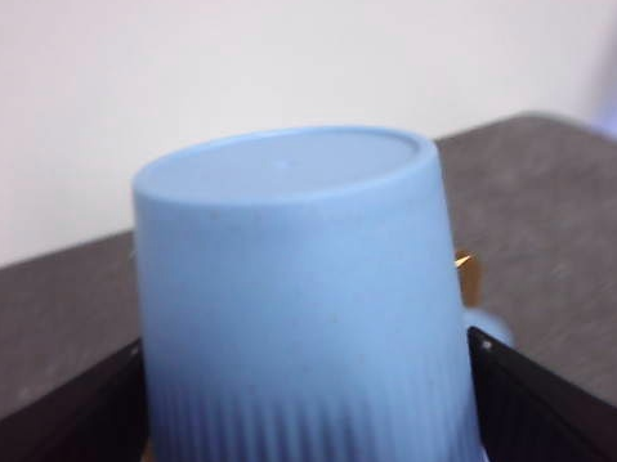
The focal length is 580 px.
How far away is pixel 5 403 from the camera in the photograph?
0.522m

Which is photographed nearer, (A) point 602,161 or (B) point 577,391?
(B) point 577,391

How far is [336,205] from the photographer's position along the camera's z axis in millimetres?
86

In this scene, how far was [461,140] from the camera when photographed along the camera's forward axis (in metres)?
0.966

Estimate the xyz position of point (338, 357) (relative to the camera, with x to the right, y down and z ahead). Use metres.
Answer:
(0.004, 0.019, 0.088)

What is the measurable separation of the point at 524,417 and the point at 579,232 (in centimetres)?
69.7

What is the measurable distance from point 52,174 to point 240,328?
0.646 m

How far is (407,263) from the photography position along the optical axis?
0.093 meters

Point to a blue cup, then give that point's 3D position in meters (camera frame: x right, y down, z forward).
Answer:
[303, 348], at (-0.001, 0.018, 0.087)

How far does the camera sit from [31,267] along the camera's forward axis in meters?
0.700

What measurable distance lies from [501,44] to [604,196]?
0.910ft

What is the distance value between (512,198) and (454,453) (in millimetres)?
750

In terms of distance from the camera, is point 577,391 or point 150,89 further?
point 150,89

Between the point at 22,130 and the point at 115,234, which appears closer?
the point at 22,130

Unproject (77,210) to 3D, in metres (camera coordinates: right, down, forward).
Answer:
(-0.274, -0.024, 0.698)

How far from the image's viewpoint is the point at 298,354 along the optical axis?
3.43 inches

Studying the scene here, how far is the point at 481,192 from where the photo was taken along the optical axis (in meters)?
0.822

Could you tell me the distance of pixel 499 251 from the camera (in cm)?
69.8
